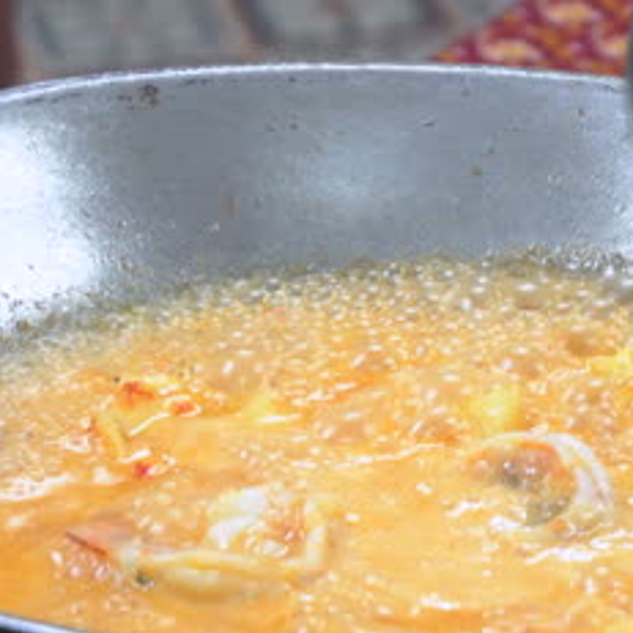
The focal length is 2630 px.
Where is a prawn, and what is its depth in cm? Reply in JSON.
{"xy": [226, 546], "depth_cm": 55.8}
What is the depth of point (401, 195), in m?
0.691
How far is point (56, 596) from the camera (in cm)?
55.0
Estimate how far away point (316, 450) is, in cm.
60.6
